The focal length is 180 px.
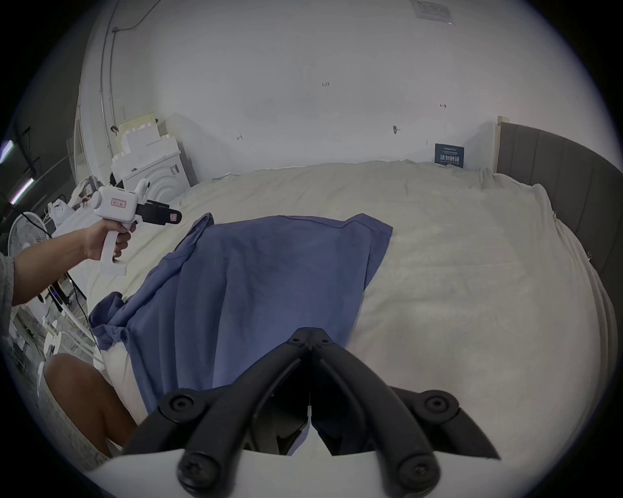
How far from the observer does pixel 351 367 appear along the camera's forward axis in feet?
0.216

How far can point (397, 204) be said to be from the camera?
0.410 m

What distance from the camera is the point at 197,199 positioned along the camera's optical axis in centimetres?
80.3

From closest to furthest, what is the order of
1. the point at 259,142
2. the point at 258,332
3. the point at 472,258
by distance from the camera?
the point at 258,332
the point at 472,258
the point at 259,142

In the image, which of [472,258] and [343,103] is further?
[343,103]

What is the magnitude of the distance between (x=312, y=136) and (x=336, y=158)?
7.52 inches

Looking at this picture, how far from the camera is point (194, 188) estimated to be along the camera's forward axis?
42.33 inches

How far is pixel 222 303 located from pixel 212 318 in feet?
0.092

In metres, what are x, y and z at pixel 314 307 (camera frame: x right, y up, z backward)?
(0.004, -0.075, -0.228)

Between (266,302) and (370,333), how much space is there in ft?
0.465

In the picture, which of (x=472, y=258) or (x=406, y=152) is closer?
(x=472, y=258)

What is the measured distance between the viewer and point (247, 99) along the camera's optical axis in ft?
2.840

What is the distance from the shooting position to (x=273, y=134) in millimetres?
980

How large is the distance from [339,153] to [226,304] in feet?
3.195

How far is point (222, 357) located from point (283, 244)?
0.729 ft

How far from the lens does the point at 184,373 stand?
16.1 centimetres

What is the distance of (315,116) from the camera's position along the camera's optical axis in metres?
0.845

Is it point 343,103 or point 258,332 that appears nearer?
point 258,332

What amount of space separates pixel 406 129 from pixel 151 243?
48.90 inches

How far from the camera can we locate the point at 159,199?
1041 mm

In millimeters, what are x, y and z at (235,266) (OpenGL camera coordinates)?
(-134, -32, -305)

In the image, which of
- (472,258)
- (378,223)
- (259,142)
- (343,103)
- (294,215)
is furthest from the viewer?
(259,142)

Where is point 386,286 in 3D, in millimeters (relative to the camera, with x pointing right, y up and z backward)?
(104, -52, -240)
